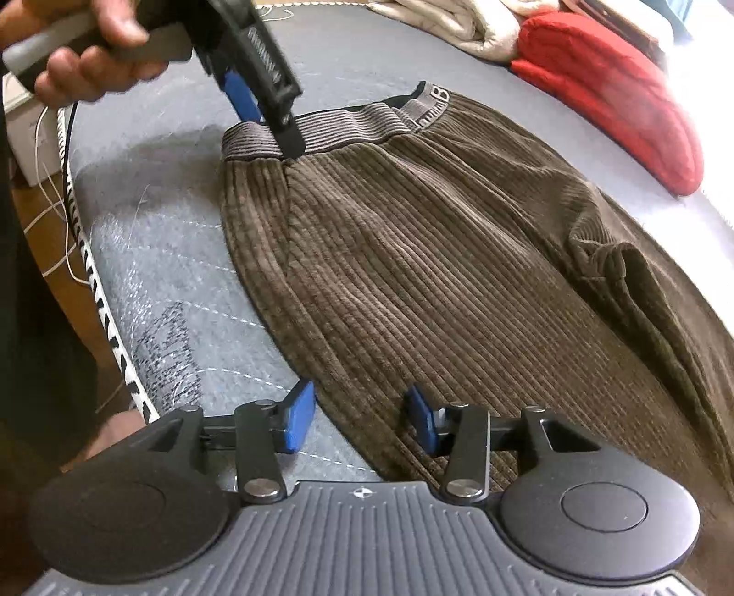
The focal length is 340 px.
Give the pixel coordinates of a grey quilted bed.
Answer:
(174,293)

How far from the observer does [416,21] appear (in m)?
0.791

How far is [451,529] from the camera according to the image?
47 mm

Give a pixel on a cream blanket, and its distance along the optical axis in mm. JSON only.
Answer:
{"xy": [458, 23], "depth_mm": 704}

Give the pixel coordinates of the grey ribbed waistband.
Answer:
(339, 128)

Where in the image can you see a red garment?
[615, 92]

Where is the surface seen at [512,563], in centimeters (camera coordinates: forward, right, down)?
(3.8, 2.2, 3.9)

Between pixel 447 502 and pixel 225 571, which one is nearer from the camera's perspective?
pixel 225 571

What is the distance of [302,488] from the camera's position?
59 mm

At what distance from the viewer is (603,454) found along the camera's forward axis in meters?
0.060

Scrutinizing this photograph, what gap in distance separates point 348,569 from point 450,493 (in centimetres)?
2.6

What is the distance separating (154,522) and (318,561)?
0.095 feet

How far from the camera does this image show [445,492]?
0.059m

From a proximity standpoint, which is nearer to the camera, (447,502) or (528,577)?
(528,577)

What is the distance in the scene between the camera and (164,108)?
1.026ft

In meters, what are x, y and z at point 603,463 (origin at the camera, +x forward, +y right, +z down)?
(0.057, 0.053, 0.035)

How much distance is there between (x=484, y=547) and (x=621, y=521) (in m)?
0.027

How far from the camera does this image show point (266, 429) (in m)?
0.083

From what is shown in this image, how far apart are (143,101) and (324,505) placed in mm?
505

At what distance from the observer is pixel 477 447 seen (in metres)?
0.074
